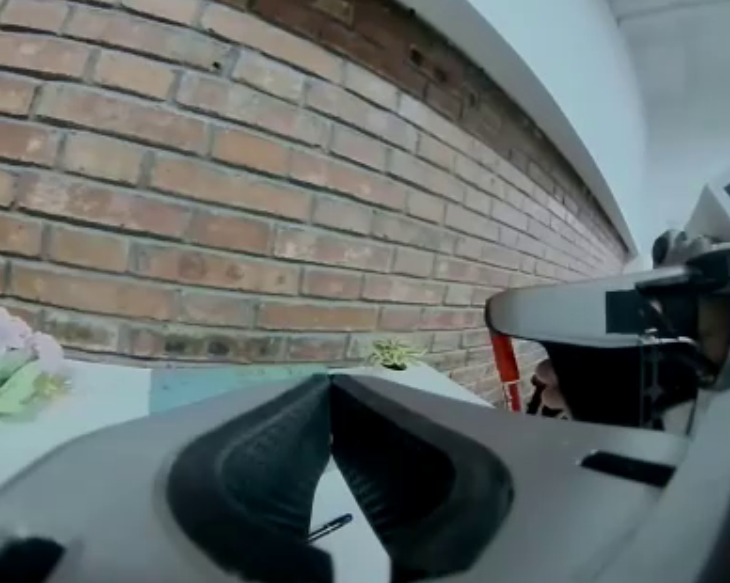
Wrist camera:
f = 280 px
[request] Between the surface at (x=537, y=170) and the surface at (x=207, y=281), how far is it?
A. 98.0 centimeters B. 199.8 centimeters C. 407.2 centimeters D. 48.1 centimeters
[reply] A
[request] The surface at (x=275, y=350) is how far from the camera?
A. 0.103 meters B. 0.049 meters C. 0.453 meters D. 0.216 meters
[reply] C
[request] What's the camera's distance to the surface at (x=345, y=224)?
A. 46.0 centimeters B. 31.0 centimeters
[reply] A
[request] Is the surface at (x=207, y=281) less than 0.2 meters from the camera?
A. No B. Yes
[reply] A
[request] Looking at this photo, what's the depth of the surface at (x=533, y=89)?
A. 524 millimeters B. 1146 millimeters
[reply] A
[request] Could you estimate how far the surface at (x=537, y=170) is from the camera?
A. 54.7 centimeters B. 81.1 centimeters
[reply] B
